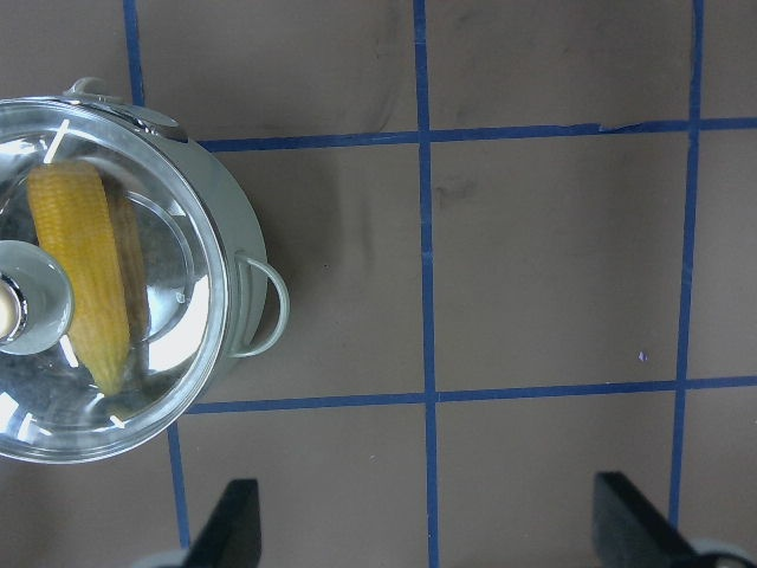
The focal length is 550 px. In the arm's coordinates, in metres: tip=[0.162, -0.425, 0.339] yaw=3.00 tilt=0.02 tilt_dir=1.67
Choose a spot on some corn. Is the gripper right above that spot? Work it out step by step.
Corn: pixel (66, 194)
Where the gripper would land: (393, 304)
Error right in the picture ≈ -0.232 m
Error up in the picture ≈ 0.098 m
Picture right, in the arm's axes = (cos(yaw), sin(yaw)) = (cos(3.00), sin(3.00)) = (-0.990, 0.141)
Picture up, in the arm's axes = (-sin(yaw), cos(yaw)) = (-0.141, -0.990)
Move = error right × picture right + error up × picture up = -0.232 × (-0.990, 0.141) + 0.098 × (-0.141, -0.990) = (0.216, -0.130) m
Goal = tip + move = (0.162, -0.425) + (0.216, -0.130) = (0.378, -0.555) m
Distance to move = √(0.216² + (-0.130)²) = 0.252 m
Lined up (within 0.02 m)? 0.252 ≥ 0.02, so no
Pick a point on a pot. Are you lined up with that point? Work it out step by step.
Pot: pixel (135, 271)
Where the gripper would land: (393, 304)
Error right in the picture ≈ -0.201 m
Error up in the picture ≈ 0.040 m
Picture right, in the arm's axes = (cos(yaw), sin(yaw)) = (cos(3.00), sin(3.00)) = (-0.990, 0.141)
Picture up, in the arm's axes = (-sin(yaw), cos(yaw)) = (-0.141, -0.990)
Move = error right × picture right + error up × picture up = -0.201 × (-0.990, 0.141) + 0.040 × (-0.141, -0.990) = (0.193, -0.068) m
Goal = tip + move = (0.162, -0.425) + (0.193, -0.068) = (0.355, -0.493) m
Distance to move = √(0.193² + (-0.068)²) = 0.205 m
Lined up (within 0.02 m)? 0.205 ≥ 0.02, so no
